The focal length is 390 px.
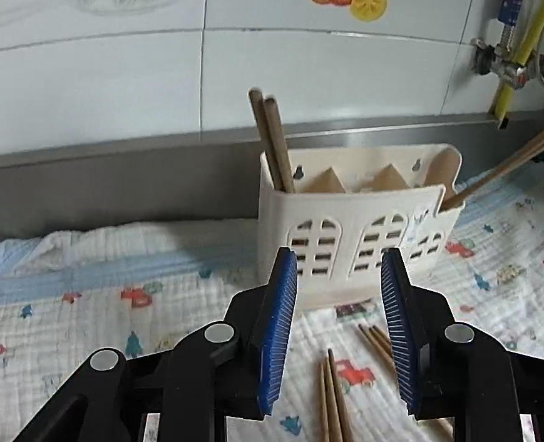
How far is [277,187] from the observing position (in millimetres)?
277

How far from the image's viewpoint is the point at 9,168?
0.326 meters

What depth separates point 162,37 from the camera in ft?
1.059

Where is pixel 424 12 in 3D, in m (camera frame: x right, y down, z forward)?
(0.176, -0.245, 0.382)

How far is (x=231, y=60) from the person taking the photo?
1.178 feet

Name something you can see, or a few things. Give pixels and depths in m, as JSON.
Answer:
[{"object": "cream utensil holder", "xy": [357, 236], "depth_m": 0.319}]

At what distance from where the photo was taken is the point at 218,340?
81 mm

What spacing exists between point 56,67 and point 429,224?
382mm

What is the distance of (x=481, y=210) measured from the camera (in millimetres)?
510

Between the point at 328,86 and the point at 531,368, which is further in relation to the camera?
the point at 328,86

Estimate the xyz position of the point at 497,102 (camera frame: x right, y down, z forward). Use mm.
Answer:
(352, -179, 510)

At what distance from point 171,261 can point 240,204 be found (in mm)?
103

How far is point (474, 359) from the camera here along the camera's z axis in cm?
6.7

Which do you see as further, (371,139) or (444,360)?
(371,139)

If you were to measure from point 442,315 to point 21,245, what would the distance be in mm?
419

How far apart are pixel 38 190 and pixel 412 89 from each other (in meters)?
0.461

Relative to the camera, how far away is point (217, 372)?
76mm

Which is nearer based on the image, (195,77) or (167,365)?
(167,365)
